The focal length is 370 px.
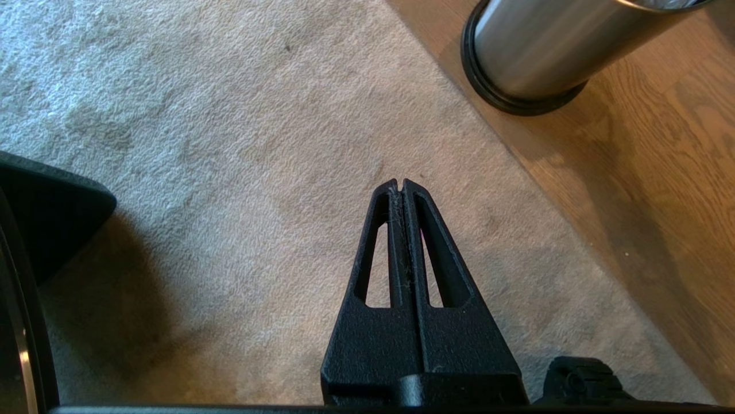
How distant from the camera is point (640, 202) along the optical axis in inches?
25.65

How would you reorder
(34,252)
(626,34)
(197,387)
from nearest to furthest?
(626,34) → (34,252) → (197,387)

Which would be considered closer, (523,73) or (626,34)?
(626,34)

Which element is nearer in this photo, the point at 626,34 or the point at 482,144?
the point at 626,34

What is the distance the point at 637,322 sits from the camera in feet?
2.121

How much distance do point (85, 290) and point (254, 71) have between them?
47.1 centimetres

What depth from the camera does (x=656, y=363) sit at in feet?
2.118

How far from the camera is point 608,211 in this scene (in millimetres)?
650

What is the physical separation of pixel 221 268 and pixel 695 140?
853 millimetres

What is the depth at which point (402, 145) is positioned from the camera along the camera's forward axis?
0.647 meters

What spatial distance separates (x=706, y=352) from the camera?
64.9 centimetres

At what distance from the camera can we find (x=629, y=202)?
2.136ft

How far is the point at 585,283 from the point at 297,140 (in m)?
0.554

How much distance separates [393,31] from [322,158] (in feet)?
0.836

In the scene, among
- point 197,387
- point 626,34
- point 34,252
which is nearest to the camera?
point 626,34

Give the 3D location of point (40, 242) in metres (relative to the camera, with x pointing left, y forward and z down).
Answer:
(0.456, 0.524, 0.039)

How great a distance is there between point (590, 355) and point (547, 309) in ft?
0.341

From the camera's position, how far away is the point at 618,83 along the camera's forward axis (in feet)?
2.151

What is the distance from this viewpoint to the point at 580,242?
2.123ft

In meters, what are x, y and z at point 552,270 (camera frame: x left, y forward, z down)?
(-0.319, 0.645, 0.097)

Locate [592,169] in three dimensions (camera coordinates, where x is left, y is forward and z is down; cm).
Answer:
(-39.3, 65.1, -7.9)

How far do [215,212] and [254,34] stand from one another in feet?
1.031

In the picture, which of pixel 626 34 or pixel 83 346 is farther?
pixel 83 346
